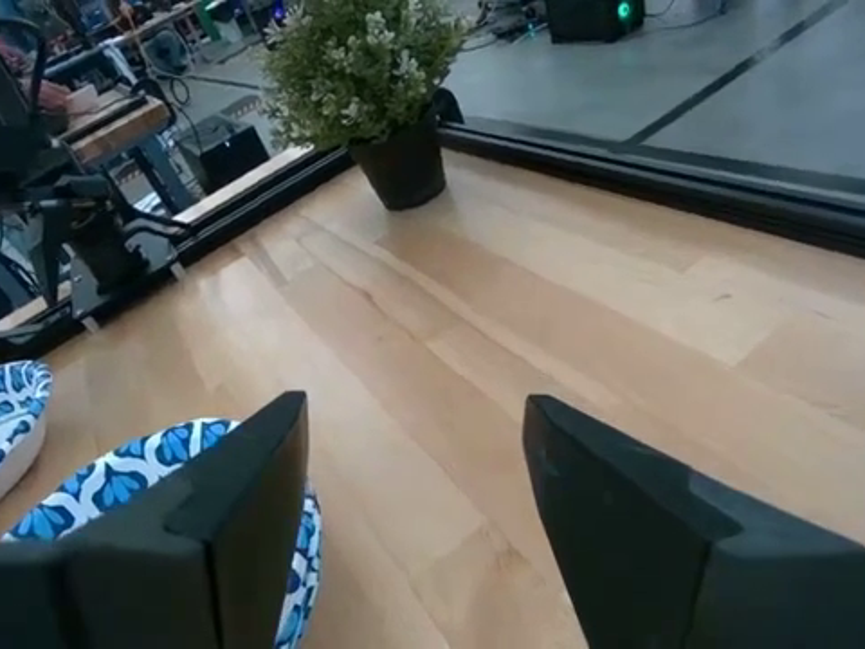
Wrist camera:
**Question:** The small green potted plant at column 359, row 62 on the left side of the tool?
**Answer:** Yep

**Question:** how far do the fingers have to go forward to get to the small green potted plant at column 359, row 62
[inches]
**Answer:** Estimated 15.1 inches.

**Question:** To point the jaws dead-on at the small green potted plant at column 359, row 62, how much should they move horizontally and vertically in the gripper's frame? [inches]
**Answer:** It's 0.8 inches left and 3.5 inches up.

